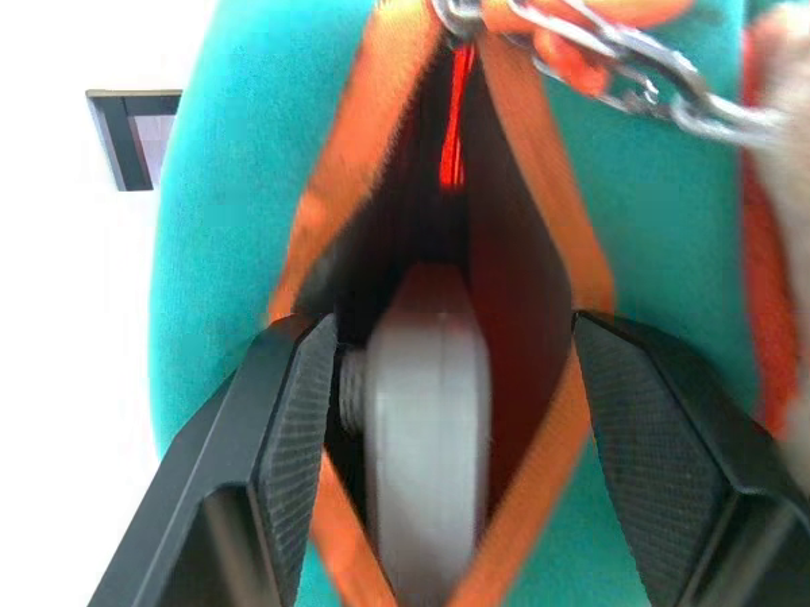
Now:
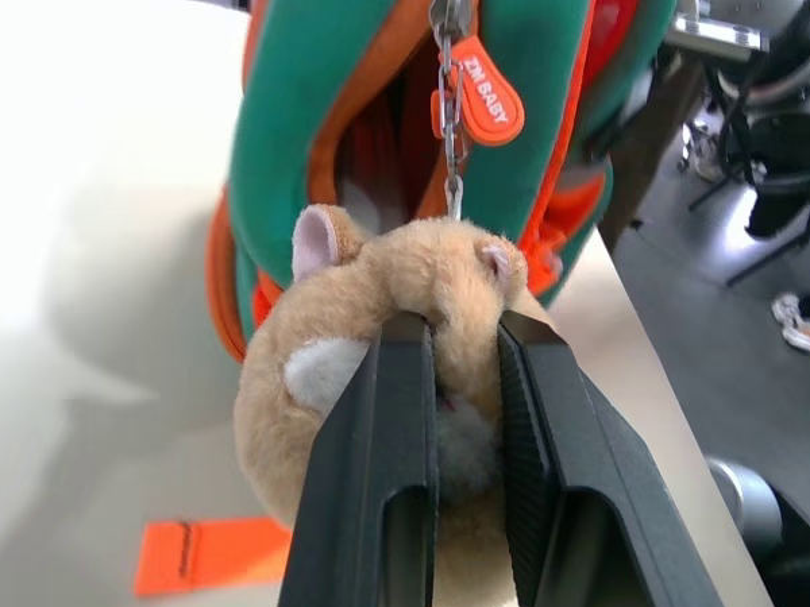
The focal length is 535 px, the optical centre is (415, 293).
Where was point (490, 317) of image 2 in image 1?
moved
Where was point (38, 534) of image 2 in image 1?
out of view
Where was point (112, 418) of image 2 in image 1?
out of view
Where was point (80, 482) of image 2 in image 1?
out of view
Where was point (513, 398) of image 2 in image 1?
on the gripper
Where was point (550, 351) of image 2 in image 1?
on the gripper
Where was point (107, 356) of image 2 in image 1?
out of view
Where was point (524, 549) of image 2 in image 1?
on the gripper
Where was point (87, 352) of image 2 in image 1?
out of view
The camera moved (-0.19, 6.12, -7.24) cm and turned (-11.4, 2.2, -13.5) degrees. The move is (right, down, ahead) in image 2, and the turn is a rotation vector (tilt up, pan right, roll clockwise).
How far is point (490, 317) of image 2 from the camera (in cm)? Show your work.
In image 1: it moved, so can't triangulate
Depth by eye ≈ 9.1 cm
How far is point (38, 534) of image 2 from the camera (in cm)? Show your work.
In image 1: out of view, so can't triangulate
Depth by eye ≈ 18.2 cm
